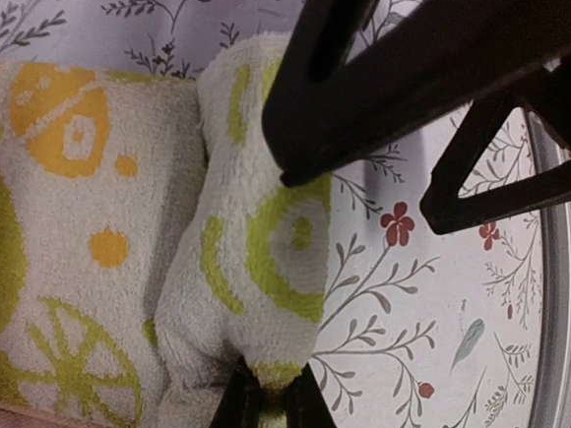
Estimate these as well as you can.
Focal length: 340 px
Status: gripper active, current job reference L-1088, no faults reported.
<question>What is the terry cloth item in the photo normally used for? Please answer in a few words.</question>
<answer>Drying or wiping things</answer>
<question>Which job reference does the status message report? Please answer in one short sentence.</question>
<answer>The reported job reference is L-1088.</answer>
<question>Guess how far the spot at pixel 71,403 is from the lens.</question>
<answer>7.8 cm</answer>
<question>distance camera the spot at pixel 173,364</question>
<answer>8.8 cm</answer>
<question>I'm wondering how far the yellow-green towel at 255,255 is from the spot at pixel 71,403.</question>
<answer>7.8 cm</answer>
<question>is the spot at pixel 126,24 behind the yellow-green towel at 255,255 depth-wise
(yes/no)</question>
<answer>yes</answer>
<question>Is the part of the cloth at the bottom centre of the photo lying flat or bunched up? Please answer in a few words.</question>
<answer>Bunched up</answer>
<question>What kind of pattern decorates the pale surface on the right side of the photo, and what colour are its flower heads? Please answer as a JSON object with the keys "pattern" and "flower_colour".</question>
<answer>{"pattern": "floral", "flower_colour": "red"}</answer>
